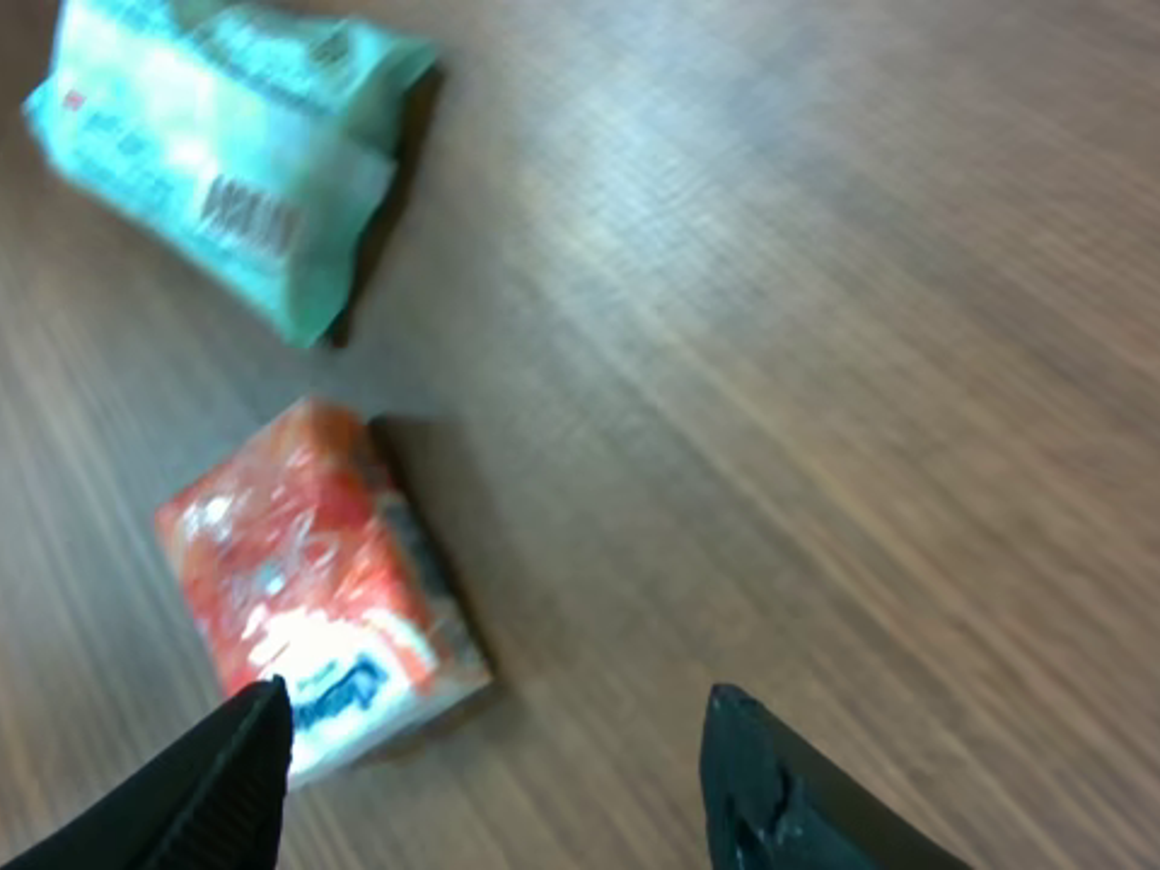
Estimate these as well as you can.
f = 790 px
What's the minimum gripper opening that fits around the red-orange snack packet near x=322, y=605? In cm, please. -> A grasp on the red-orange snack packet near x=322, y=605 requires a jaw opening of about 5.4 cm.
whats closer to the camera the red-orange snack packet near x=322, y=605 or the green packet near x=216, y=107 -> Of the red-orange snack packet near x=322, y=605 and the green packet near x=216, y=107, nearest the camera position is the red-orange snack packet.
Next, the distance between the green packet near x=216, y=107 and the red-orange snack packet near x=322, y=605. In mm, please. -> Going straight from the green packet near x=216, y=107 to the red-orange snack packet near x=322, y=605 covers 124 mm.
